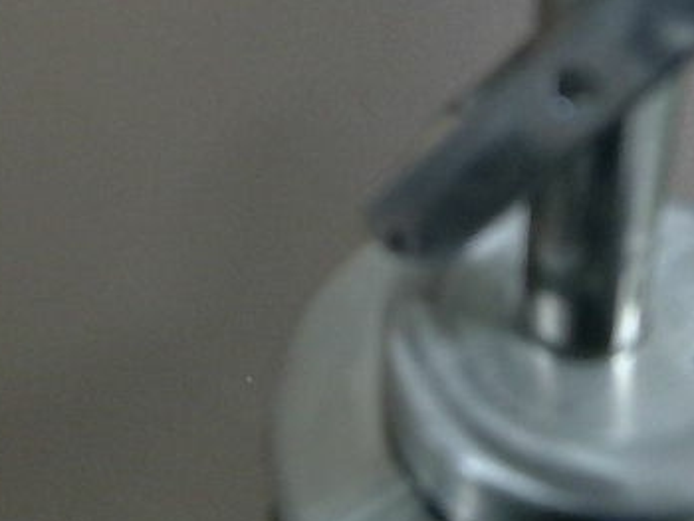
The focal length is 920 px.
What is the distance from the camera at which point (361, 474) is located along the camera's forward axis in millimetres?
142

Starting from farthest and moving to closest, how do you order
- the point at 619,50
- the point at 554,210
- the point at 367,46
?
the point at 367,46 > the point at 554,210 > the point at 619,50

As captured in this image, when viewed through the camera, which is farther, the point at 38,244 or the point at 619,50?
the point at 38,244

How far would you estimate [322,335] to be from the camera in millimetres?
162

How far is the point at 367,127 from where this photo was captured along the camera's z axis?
35.3 cm

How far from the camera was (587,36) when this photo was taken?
0.346 ft

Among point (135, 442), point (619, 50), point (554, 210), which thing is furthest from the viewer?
point (135, 442)

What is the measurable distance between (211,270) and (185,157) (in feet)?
0.140

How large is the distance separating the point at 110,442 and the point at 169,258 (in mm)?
65

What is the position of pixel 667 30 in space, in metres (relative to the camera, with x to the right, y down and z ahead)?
(0.037, -0.027, 0.102)

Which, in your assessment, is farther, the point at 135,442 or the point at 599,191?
the point at 135,442

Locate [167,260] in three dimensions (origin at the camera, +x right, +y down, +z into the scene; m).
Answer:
(-0.063, 0.000, 0.337)

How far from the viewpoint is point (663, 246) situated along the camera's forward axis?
0.149m

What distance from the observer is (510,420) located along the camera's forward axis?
0.432 ft

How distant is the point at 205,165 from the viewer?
343 millimetres

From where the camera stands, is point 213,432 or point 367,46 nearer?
point 213,432

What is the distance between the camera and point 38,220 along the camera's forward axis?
33.3 cm

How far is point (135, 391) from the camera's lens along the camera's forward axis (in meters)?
0.331

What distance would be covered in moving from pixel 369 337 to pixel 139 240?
198 millimetres

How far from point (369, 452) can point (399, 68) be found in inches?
9.42

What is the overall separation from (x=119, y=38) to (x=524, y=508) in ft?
0.880

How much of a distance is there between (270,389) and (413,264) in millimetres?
208

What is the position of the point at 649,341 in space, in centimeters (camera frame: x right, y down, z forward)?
(4.6, 1.3, 13.9)
